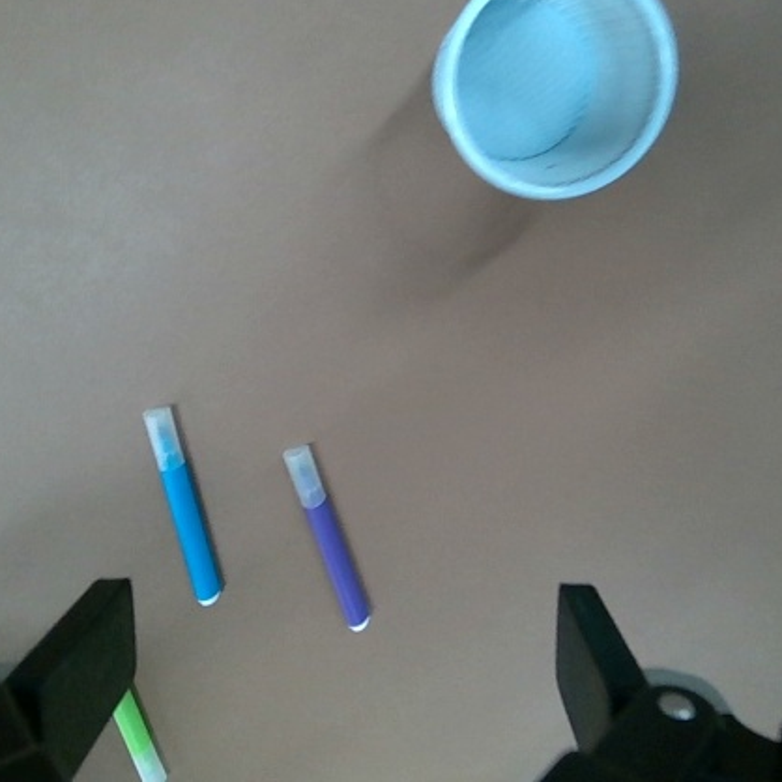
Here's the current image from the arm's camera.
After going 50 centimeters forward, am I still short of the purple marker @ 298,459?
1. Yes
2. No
2.

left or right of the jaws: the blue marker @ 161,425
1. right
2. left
2.

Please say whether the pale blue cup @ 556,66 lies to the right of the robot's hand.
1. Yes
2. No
1.

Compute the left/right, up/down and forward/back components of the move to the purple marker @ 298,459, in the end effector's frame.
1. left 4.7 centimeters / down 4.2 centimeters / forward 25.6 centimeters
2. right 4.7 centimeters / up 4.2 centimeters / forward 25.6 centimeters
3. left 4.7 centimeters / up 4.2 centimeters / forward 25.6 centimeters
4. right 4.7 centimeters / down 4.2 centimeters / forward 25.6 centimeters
1.

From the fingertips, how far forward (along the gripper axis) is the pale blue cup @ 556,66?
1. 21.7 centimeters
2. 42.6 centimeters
1.

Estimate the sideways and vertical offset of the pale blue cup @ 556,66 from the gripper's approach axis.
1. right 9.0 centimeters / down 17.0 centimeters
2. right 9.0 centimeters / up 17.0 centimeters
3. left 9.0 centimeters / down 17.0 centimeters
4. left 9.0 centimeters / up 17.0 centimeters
2.

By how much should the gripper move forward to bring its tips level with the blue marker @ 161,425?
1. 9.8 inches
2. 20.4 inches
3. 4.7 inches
1.

